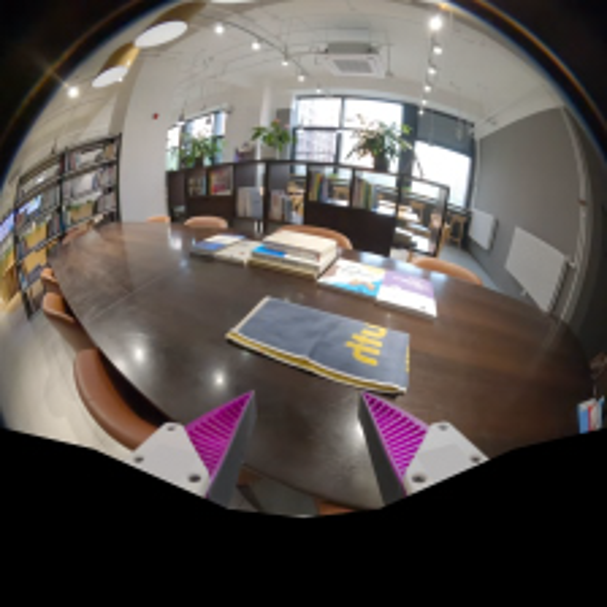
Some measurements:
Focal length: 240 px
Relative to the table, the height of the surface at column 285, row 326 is 1.6 centimetres.
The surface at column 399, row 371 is 1.6 centimetres above the table.
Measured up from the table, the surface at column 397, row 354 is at 1.7 centimetres.
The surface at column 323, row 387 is 0.0 centimetres above the table.
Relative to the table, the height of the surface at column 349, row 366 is 1.6 centimetres.
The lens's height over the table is 32.8 centimetres.
